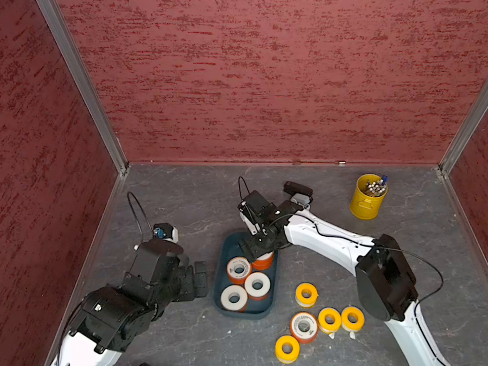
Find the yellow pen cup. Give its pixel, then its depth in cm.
(371, 189), 94.3 cm
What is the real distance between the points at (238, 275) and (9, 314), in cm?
51.7
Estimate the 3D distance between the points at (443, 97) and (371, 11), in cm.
38.1
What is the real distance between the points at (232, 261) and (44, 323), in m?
0.494
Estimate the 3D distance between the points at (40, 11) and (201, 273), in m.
0.758
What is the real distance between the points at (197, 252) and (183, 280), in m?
0.386
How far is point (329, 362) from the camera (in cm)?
81.6
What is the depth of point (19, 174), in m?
0.764
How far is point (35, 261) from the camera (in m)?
0.807
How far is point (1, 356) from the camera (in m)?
0.711
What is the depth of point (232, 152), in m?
1.230
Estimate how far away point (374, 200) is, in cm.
101.3
